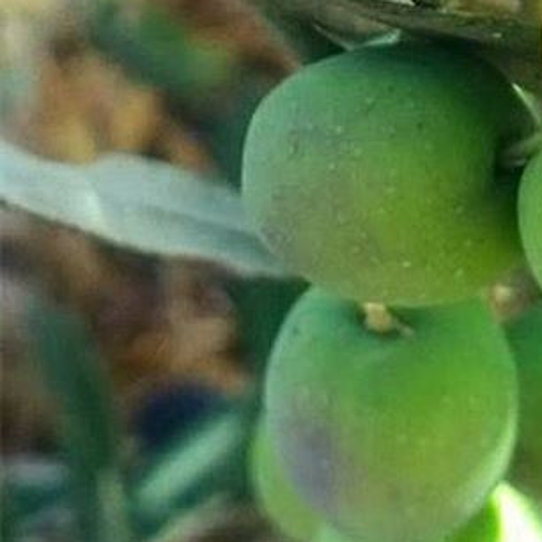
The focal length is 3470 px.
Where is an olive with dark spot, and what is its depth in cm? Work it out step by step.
Pixel: (392, 415)
Endpoints: (270, 356), (505, 468)
Size in pixels = sqrt((505 - 270)^2 + (468 - 356)^2) = 260 px
Actual size: about 1.8 cm
Distance from the camera = focal length * actual size / size in pixels = 3470 * 1.8 / 260 = 24.0 cm
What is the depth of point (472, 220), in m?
0.22
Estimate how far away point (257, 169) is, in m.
0.22
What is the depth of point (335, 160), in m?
0.22
